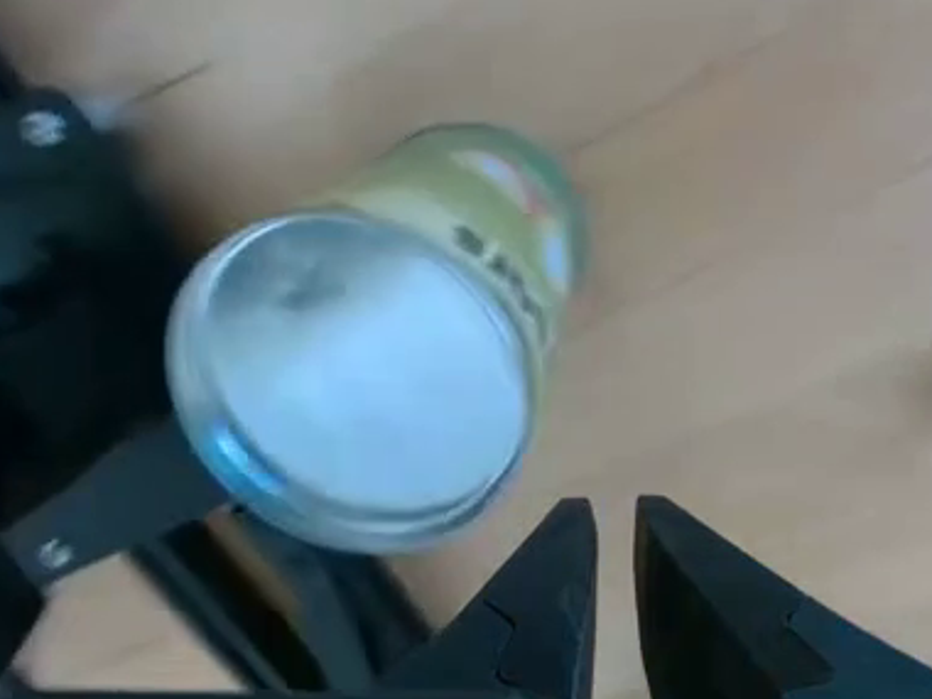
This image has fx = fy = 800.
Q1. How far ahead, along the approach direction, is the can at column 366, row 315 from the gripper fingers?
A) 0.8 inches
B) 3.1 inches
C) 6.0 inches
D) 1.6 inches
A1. D

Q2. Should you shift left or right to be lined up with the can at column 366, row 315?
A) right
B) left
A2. B

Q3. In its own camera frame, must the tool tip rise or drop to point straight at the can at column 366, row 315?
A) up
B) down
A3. A

